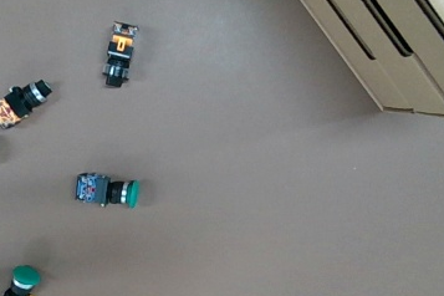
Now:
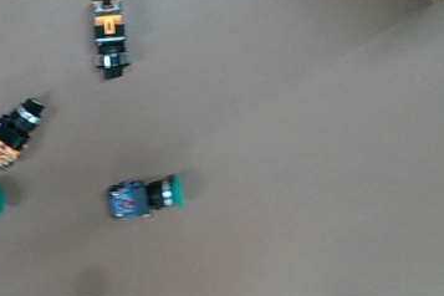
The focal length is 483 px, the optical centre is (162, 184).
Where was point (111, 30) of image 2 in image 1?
[121, 48]
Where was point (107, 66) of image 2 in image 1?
[110, 75]
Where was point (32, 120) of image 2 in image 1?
[39, 97]
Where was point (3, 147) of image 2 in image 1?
[8, 110]
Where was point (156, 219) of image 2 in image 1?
[109, 211]
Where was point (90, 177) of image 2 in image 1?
[68, 159]
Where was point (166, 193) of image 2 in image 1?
[123, 191]
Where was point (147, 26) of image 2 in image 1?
[151, 57]
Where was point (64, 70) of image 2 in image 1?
[77, 68]
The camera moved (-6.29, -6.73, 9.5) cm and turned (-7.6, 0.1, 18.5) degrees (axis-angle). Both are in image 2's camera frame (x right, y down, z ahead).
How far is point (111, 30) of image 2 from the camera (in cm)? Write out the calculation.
Same point in image 1: (121, 48)
Lens distortion: small
With the camera's turn undone = (121, 48) rotated by (7.6, -0.1, -18.5) degrees = (65, -2)
Shift in x = 65 - 111 = -46 px
Pixels from centre = 65 - 162 = -97 px
Depth = (focal length * move right - pixels from centre * move ahead) / shift = (483 * (-6.29) - (-97) * 9.5) / (-46) = (-3038.07 - (-921.5)) / (-46) = -2116.57 / (-46) = 46.0 cm
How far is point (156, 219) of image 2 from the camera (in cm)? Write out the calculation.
Same point in image 1: (109, 211)
Lens distortion: small
With the camera's turn undone = (109, 211) rotated by (7.6, -0.1, -18.5) degrees = (109, 164)
Shift in y = 164 - 219 = -55 px
Pixels from centre = 164 - 184 = -20 px
Depth = (focal length * move down - pixels from centre * move ahead) / shift = (483 * (-6.73) - (-20) * 9.5) / (-55) = (-3250.59 - (-190)) / (-55) = -3060.59 / (-55) = 55.6 cm
